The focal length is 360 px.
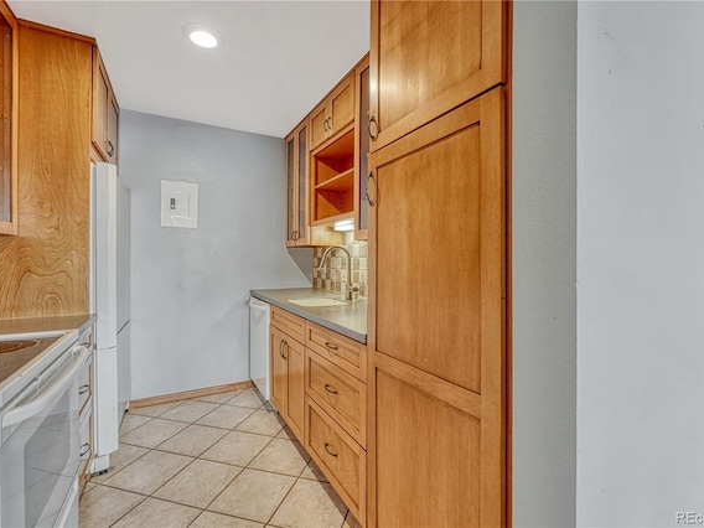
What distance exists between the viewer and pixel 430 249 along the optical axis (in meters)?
1.03

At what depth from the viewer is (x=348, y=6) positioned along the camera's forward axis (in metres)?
1.63

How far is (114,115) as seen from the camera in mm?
2647

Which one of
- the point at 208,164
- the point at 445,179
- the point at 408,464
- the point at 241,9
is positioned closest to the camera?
the point at 445,179

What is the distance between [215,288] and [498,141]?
2.87 metres

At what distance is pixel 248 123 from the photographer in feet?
10.0

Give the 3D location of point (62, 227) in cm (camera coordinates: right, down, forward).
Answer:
(-155, -20, 195)

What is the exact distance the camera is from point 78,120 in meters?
1.98

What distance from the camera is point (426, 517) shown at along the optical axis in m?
1.06

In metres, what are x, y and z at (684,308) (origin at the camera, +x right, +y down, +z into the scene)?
(0.71, 0.09, 0.75)

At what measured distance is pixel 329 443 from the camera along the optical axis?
5.76ft

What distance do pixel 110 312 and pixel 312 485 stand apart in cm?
143

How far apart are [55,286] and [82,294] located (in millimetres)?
126

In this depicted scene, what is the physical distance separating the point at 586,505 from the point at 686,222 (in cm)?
60

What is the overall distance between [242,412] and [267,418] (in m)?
0.24

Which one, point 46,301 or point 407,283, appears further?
point 46,301

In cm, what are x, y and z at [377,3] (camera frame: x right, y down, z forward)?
(9, -95, 131)

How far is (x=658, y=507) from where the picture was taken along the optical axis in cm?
73

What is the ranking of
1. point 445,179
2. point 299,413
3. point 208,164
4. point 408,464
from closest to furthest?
point 445,179 < point 408,464 < point 299,413 < point 208,164

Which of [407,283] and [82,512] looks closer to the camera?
[407,283]

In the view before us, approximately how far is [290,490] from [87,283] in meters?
1.55

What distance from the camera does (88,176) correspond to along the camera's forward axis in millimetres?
1986

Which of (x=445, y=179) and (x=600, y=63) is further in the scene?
(x=445, y=179)
